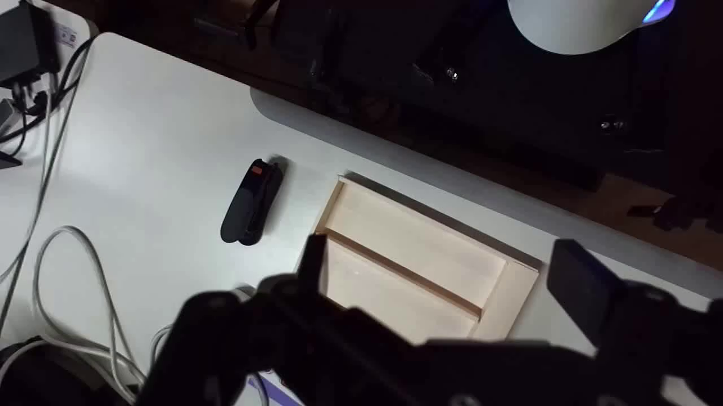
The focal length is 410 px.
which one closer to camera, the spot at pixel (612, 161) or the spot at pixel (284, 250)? the spot at pixel (612, 161)
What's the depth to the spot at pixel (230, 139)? 63 cm
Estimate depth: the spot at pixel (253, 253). 63 cm
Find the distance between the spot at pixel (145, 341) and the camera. 68 cm
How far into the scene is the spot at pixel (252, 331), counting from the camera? 11 cm
